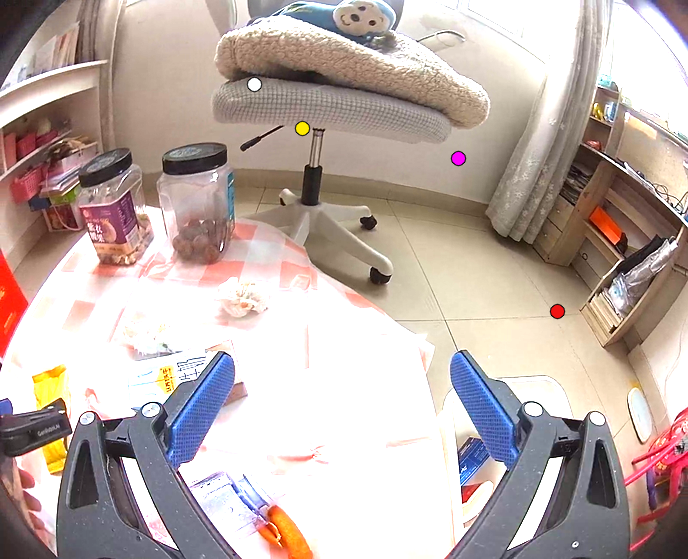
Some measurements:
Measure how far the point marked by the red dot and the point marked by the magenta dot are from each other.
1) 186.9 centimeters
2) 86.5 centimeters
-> 2
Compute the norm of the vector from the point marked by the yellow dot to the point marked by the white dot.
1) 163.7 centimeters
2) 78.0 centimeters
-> 2
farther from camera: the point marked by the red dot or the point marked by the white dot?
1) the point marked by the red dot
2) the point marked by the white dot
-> 1
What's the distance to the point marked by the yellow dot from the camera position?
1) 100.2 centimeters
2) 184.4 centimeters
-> 1
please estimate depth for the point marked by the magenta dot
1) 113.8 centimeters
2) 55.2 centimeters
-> 1
